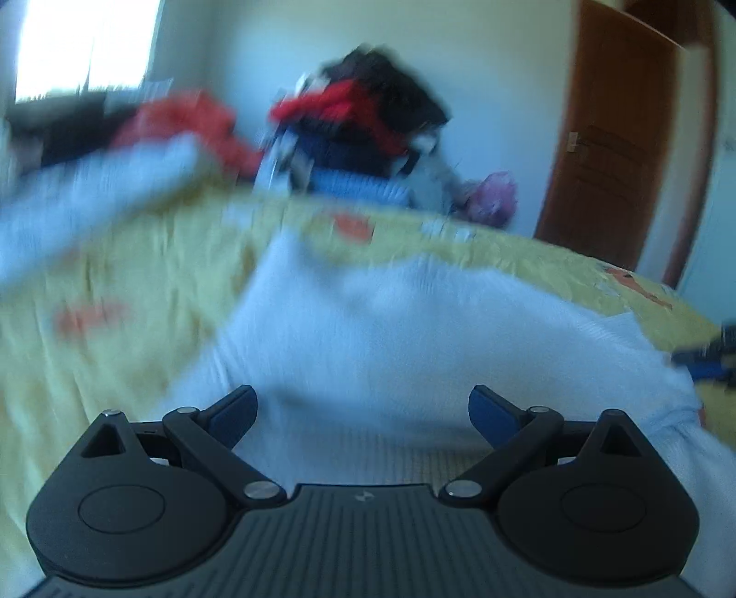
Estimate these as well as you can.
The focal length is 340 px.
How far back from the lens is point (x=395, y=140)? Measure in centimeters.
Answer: 158.3 cm
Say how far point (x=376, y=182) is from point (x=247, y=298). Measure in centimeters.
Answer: 62.8 cm
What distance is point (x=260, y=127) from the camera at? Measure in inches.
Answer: 83.7 in
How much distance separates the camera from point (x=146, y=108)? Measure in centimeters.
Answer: 66.7 cm
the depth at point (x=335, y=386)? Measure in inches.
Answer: 7.2 in
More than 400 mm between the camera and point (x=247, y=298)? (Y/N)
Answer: N
